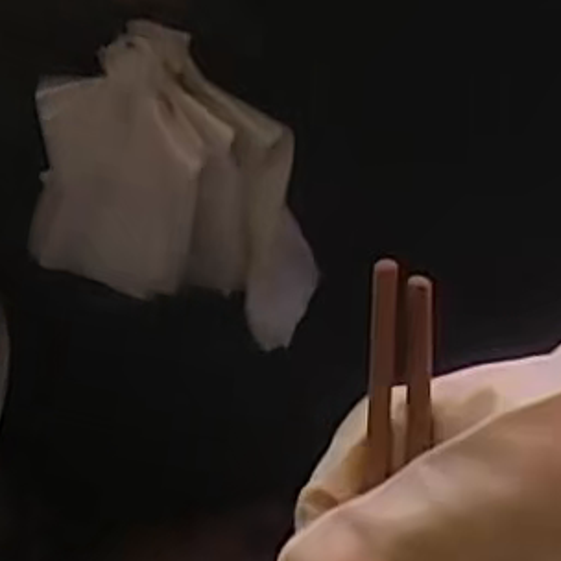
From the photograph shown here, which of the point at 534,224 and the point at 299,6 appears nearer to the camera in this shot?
the point at 299,6

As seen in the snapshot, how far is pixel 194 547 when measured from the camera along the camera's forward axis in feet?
3.685

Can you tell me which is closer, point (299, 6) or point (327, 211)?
point (299, 6)

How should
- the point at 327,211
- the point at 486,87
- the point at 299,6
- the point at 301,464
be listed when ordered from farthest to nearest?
the point at 301,464
the point at 327,211
the point at 486,87
the point at 299,6

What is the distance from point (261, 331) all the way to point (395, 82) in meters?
0.213

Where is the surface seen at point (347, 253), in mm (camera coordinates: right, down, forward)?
(57, -24, 950)

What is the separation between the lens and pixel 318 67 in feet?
2.580

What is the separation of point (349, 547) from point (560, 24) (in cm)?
50.8

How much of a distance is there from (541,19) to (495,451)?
480mm

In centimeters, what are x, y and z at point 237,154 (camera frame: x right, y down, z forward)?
(-2.9, -8.4, 72.9)

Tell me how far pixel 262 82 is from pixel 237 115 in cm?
9.3

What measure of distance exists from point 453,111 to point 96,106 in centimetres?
27.2

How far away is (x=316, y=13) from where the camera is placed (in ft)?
2.402

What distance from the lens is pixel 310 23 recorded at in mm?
743

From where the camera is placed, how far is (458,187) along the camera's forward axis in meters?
0.896

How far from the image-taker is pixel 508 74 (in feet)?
2.590

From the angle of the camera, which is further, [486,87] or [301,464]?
[301,464]

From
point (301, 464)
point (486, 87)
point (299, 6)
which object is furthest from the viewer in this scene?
point (301, 464)

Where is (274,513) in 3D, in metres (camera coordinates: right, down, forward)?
(-0.007, 0.227, 1.130)

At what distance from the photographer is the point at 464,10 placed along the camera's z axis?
28.62 inches

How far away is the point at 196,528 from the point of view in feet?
3.676

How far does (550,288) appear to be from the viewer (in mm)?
990

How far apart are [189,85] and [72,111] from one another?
8.1cm
